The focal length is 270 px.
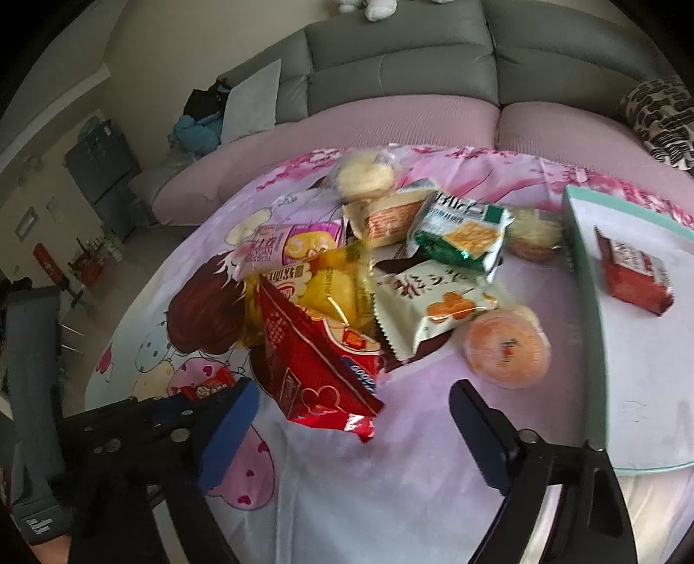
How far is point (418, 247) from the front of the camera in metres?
0.182

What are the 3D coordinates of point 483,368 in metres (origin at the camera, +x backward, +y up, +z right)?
(-0.133, -0.035, 0.073)

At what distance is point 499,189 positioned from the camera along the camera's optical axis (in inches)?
8.97

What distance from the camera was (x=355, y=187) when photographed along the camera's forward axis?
9.28 inches

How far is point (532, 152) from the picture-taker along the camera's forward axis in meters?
0.304

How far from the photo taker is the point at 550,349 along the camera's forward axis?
0.127 m

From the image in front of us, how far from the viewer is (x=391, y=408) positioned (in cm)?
14.0

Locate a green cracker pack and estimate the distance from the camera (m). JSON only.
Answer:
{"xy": [462, 234], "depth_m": 0.158}

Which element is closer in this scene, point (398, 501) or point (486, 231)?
point (398, 501)

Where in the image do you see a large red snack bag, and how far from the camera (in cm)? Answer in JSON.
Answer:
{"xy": [316, 359], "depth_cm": 9.6}

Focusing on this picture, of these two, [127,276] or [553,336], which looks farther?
[127,276]

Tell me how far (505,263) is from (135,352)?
36.9 centimetres

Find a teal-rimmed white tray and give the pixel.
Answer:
(586, 277)

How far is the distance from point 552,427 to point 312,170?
16.42 inches

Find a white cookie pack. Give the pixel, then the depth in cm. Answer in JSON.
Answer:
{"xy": [430, 308], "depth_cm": 14.7}

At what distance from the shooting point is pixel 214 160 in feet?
2.908

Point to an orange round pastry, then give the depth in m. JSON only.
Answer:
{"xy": [505, 347], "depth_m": 0.118}

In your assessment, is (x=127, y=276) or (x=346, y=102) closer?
(x=346, y=102)

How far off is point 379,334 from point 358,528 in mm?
118

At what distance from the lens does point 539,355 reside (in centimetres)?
10.5

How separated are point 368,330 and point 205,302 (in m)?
0.172

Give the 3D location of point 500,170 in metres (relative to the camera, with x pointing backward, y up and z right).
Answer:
(-0.248, 0.159, 0.174)
